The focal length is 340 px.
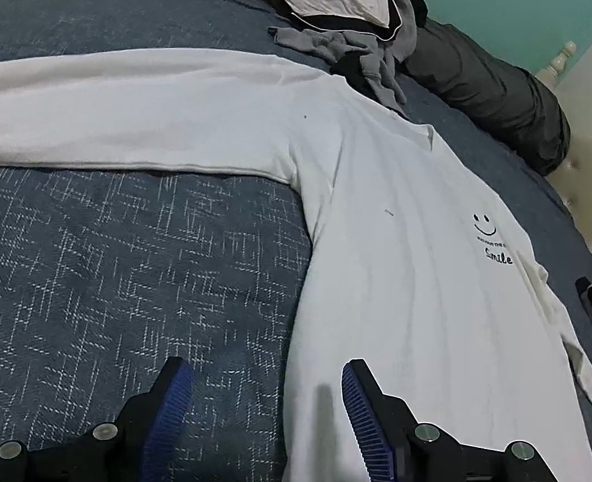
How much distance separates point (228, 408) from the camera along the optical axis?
0.14m

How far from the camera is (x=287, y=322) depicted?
0.18 m

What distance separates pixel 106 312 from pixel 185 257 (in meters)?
0.05

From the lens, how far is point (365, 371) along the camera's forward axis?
108 mm

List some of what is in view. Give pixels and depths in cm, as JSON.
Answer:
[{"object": "blue bedspread", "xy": [39, 281], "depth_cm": 12.2}]

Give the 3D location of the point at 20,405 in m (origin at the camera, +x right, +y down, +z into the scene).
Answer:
(-0.104, 0.060, 0.089)

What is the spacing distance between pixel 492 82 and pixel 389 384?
1.06 meters

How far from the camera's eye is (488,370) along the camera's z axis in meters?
0.23

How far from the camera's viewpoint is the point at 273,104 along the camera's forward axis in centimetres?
30.6

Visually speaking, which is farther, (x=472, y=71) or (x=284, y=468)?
(x=472, y=71)

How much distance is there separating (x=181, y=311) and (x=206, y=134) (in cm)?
12.9

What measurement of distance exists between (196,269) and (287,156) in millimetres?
122

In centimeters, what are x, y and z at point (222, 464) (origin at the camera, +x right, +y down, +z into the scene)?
(-2.9, 9.1, 11.8)

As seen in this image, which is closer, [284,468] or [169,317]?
[284,468]

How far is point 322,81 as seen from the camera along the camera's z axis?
0.43 metres

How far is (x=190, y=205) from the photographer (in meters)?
0.19

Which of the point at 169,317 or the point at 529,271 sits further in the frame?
the point at 529,271

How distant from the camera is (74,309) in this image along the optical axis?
0.12 meters
